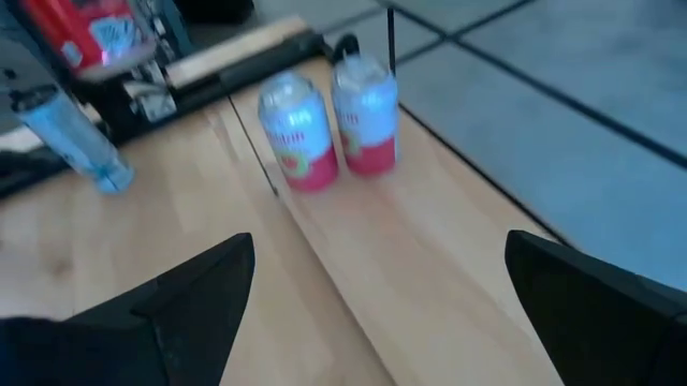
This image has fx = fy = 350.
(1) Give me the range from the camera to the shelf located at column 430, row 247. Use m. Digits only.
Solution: 0.345
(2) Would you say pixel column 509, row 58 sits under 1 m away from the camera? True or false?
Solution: False.
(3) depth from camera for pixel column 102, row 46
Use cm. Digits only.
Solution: 46.6
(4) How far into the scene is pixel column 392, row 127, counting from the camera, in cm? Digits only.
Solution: 36.1
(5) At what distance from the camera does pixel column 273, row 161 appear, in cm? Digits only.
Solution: 51.1
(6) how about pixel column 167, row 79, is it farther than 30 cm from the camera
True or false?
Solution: True.
